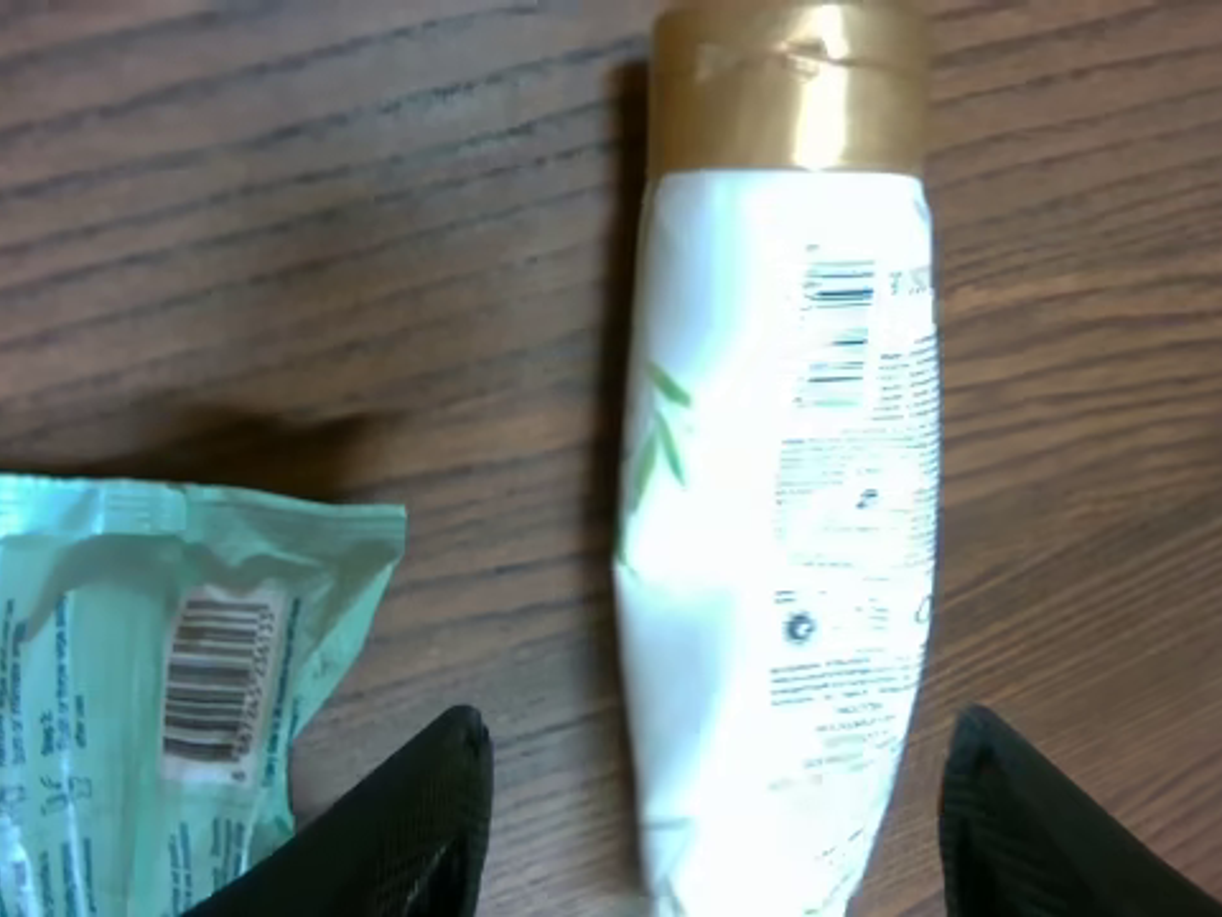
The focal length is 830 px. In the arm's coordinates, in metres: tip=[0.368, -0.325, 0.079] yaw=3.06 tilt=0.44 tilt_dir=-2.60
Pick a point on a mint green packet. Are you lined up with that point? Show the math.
Mint green packet: pixel (115, 666)
Going straight down, the gripper lands at: (552, 545)
Offset right in the image ≈ -0.072 m
Offset up in the image ≈ -0.004 m
Image right, in the arm's axes = (cos(yaw), sin(yaw)) = (cos(3.06), sin(3.06)) = (-0.997, 0.082)
Image up, in the arm's axes = (-sin(yaw), cos(yaw)) = (-0.082, -0.997)
Move = offset right * image right + offset up * image up = -0.072 * (-0.997, 0.082) + (-0.004) * (-0.082, -0.997) = (0.072, -0.002) m
Goal = tip + move = (0.368, -0.325) + (0.072, -0.002) = (0.440, -0.327) m
Distance to move = sqrt(0.072^2 + (-0.002)^2) = 0.072 m
Lined up (within 0.02 m)? 0.072 >= 0.02, so no
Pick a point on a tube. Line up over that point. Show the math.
Tube: pixel (775, 459)
Going straight down, the gripper lands at: (552, 545)
Offset right in the image ≈ 0.031 m
Offset up in the image ≈ 0.024 m
Image right, in the arm's axes = (cos(yaw), sin(yaw)) = (cos(3.06), sin(3.06)) = (-0.997, 0.082)
Image up, in the arm's axes = (-sin(yaw), cos(yaw)) = (-0.082, -0.997)
Move = offset right * image right + offset up * image up = 0.031 * (-0.997, 0.082) + 0.024 * (-0.082, -0.997) = (-0.033, -0.021) m
Goal = tip + move = (0.368, -0.325) + (-0.033, -0.021) = (0.335, -0.346) m
Distance to move = sqrt((-0.033)^2 + (-0.021)^2) = 0.039 m
Lined up already (within 0.02 m)? 0.039 >= 0.02, so no
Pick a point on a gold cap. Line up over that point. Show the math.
Gold cap: pixel (793, 75)
Going straight down, the gripper lands at: (552, 545)
Offset right in the image ≈ 0.030 m
Offset up in the image ≈ 0.085 m
Image right, in the arm's axes = (cos(yaw), sin(yaw)) = (cos(3.06), sin(3.06)) = (-0.997, 0.082)
Image up, in the arm's axes = (-sin(yaw), cos(yaw)) = (-0.082, -0.997)
Move = offset right * image right + offset up * image up = 0.030 * (-0.997, 0.082) + 0.085 * (-0.082, -0.997) = (-0.037, -0.082) m
Goal = tip + move = (0.368, -0.325) + (-0.037, -0.082) = (0.331, -0.407) m
Distance to move = sqrt((-0.037)^2 + (-0.082)^2) = 0.090 m
Lined up already (within 0.02 m)? 0.090 >= 0.02, so no
